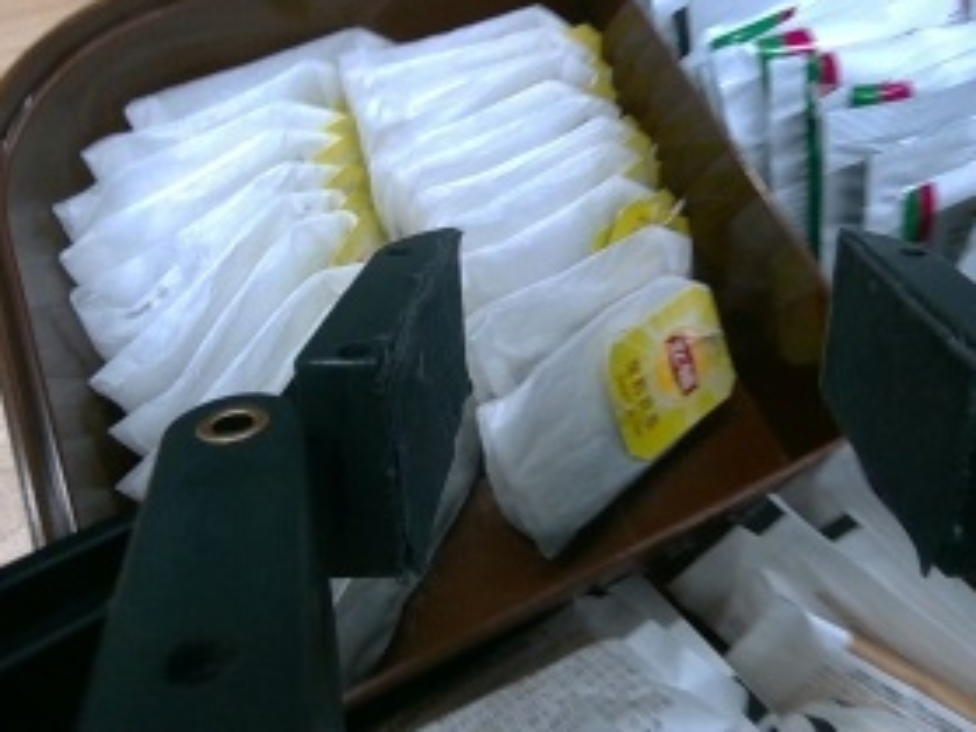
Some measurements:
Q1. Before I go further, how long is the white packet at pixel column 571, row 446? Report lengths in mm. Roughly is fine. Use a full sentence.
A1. In real life, the white packet at pixel column 571, row 446 is about 60 millimetres long.

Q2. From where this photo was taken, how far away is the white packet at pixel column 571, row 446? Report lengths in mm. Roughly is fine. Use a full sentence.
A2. The white packet at pixel column 571, row 446 is at a depth of 144 millimetres.

